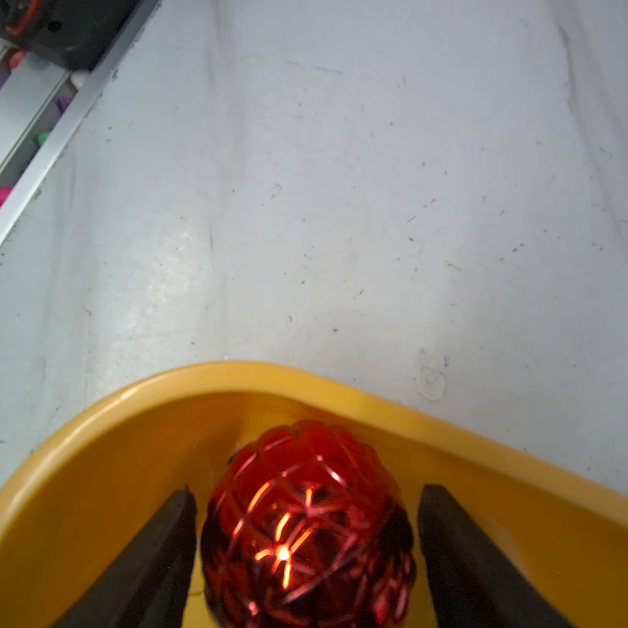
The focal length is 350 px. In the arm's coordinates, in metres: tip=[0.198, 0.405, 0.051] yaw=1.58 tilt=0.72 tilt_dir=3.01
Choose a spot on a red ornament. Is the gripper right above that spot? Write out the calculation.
Red ornament: pixel (305, 533)
Where the gripper would land: (306, 507)
Error right in the image ≈ -0.004 m
Error up in the image ≈ 0.001 m
Image right, in the arm's axes = (cos(yaw), sin(yaw)) = (cos(1.58), sin(1.58)) = (-0.009, 1.000)
Image up, in the arm's axes = (-sin(yaw), cos(yaw)) = (-1.000, -0.009)
Move = error right × image right + error up × image up = -0.004 × (-0.009, 1.000) + 0.001 × (-1.000, -0.009) = (-0.001, -0.004) m
New position = tip + move = (0.198, 0.405) + (-0.001, -0.004) = (0.197, 0.401) m
Length of the move = √((-0.001)² + (-0.004)²) = 0.004 m
Lined up (within 0.02 m)? 0.004 < 0.02, so yes
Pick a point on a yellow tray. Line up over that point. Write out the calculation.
Yellow tray: pixel (111, 419)
Where the gripper would land: (306, 507)
Error right in the image ≈ -0.042 m
Error up in the image ≈ 0.022 m
Image right, in the arm's axes = (cos(yaw), sin(yaw)) = (cos(1.58), sin(1.58)) = (-0.009, 1.000)
Image up, in the arm's axes = (-sin(yaw), cos(yaw)) = (-1.000, -0.009)
Move = error right × image right + error up × image up = -0.042 × (-0.009, 1.000) + 0.022 × (-1.000, -0.009) = (-0.022, -0.042) m
New position = tip + move = (0.198, 0.405) + (-0.022, -0.042) = (0.176, 0.363) m
Length of the move = √((-0.022)² + (-0.042)²) = 0.047 m
Lined up already (within 0.02 m)? 0.047 ≥ 0.02, so no
